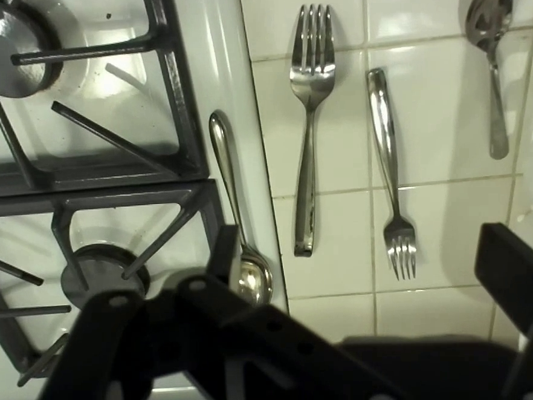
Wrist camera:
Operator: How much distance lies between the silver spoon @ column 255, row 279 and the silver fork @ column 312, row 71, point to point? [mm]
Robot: 190
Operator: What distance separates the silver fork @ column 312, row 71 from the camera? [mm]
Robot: 307
